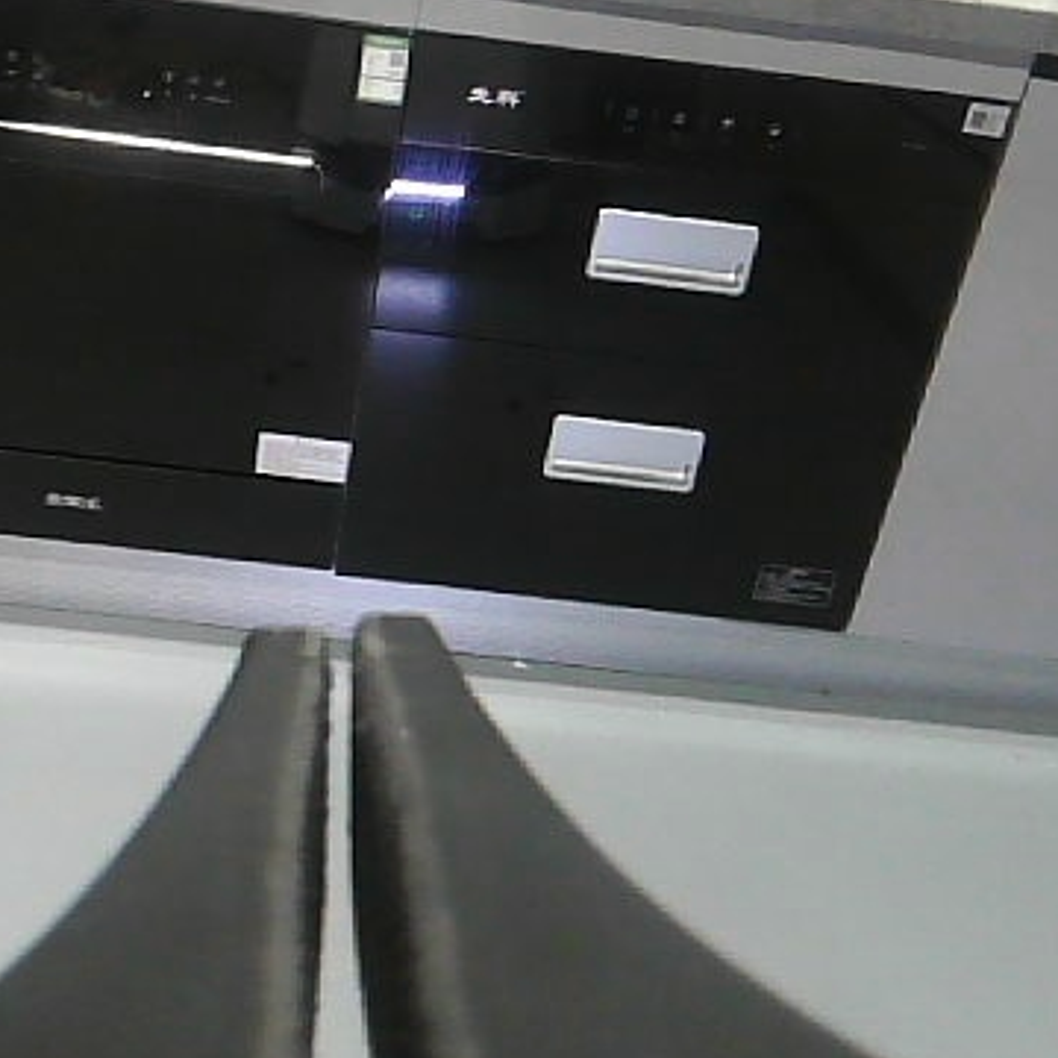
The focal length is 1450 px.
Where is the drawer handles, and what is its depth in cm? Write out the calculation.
Pixel: (668, 251)
Endpoints: (592, 242), (752, 262)
Span in the image = √((752 − 592)² + (262 − 242)²) = 161 px
Real span ≈ 16.5 cm
Distance from the camera = focal length × real span ÷ span in the image = 1450 × 16.5 ÷ 161 = 148.6 cm
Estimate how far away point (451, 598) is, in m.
1.660
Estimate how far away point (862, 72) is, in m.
1.396
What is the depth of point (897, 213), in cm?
145.7
